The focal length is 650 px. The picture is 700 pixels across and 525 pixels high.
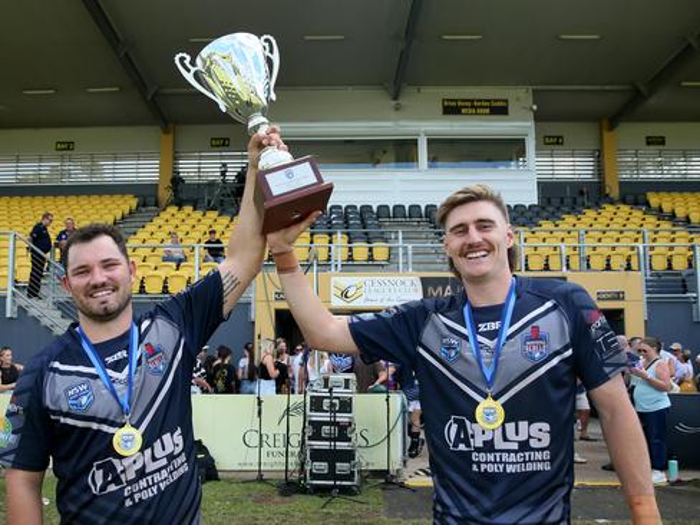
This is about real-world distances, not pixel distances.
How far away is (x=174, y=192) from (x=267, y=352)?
12262 millimetres

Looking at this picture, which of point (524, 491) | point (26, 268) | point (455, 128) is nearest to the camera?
point (524, 491)

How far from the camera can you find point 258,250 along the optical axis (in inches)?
102

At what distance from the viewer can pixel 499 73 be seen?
19.8 m

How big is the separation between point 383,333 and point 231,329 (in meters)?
10.9

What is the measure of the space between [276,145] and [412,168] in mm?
17918

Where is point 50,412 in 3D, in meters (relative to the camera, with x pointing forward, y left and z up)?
(2.02, 0.94, -0.47)

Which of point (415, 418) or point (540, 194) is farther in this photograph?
point (540, 194)

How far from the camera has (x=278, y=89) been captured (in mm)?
20530

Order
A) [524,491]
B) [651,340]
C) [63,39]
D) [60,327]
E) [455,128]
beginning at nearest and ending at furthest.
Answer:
[524,491], [651,340], [60,327], [63,39], [455,128]

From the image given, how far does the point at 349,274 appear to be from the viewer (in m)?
13.1

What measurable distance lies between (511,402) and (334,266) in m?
12.2

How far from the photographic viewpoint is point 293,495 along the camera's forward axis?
7.60 metres

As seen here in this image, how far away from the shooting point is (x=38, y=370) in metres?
2.09

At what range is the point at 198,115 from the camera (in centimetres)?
2217

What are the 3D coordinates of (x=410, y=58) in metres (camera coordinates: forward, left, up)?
(18.62, -1.73, 5.82)

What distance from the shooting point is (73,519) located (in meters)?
1.99

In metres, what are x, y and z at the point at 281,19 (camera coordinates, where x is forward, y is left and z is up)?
(16.59, 1.75, 6.21)

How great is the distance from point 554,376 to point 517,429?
196 millimetres

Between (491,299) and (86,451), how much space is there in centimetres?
136

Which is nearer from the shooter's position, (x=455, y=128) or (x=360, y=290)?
(x=360, y=290)

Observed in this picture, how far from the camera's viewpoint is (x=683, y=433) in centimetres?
905

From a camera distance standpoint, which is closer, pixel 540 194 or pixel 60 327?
pixel 60 327
